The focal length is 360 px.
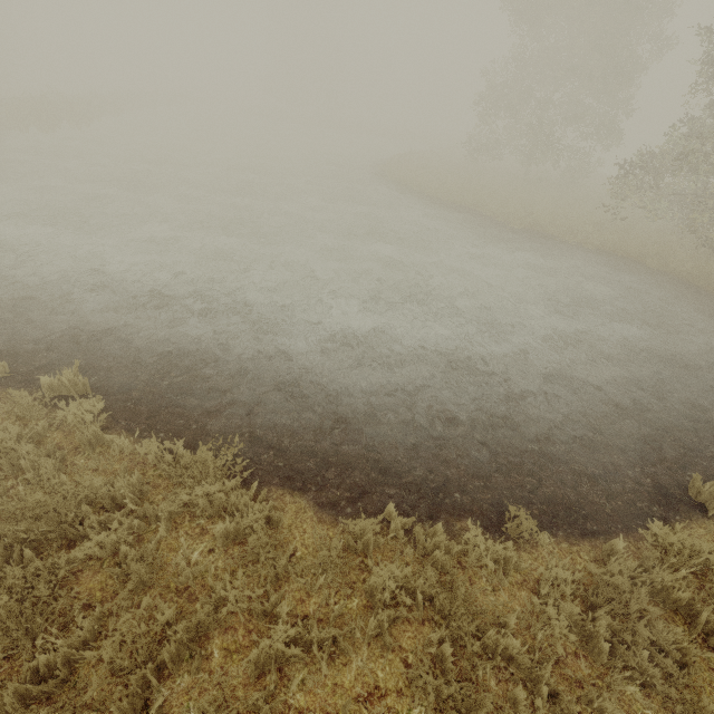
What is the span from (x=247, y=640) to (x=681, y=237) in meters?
19.8

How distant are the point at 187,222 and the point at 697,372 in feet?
47.8

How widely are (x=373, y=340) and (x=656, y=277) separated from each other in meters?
11.6

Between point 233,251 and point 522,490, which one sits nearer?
point 522,490

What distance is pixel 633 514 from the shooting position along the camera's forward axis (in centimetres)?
458

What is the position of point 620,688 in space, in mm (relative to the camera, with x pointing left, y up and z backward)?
(-2223, -2796, -3008)

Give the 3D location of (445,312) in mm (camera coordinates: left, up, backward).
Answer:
(-2170, 1078, -8734)

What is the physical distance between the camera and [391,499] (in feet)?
14.4

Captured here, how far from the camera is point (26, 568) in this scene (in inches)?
119

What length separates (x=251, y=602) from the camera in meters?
3.34

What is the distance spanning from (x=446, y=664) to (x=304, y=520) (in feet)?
6.09

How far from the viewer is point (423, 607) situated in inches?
136

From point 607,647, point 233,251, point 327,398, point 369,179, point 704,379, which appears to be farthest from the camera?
point 369,179

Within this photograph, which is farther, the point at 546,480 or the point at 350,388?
the point at 350,388

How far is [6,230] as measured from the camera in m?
9.84

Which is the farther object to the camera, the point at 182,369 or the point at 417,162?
the point at 417,162

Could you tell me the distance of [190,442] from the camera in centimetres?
474

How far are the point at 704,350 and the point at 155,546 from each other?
11.5 metres

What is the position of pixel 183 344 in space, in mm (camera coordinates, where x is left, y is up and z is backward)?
(3164, 234, -6512)

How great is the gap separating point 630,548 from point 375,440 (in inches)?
129

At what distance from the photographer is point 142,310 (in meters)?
7.29

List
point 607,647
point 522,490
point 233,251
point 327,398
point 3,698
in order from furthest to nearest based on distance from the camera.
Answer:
1. point 233,251
2. point 327,398
3. point 522,490
4. point 607,647
5. point 3,698
